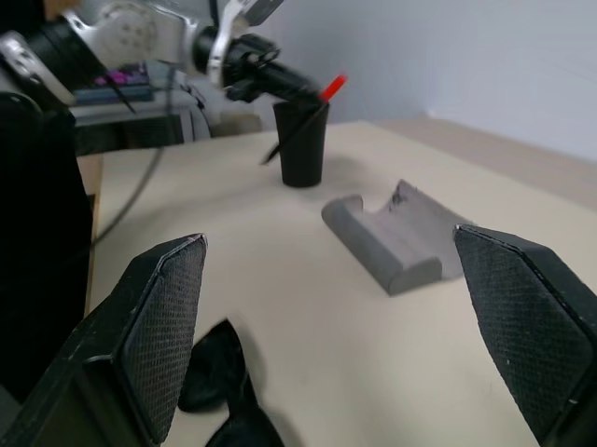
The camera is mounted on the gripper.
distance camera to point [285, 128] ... 481 mm.
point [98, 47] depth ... 347 mm.
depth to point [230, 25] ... 379 mm.
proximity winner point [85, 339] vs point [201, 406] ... Point [85, 339].
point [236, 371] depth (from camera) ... 237 mm.
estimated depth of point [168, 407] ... 71 mm.
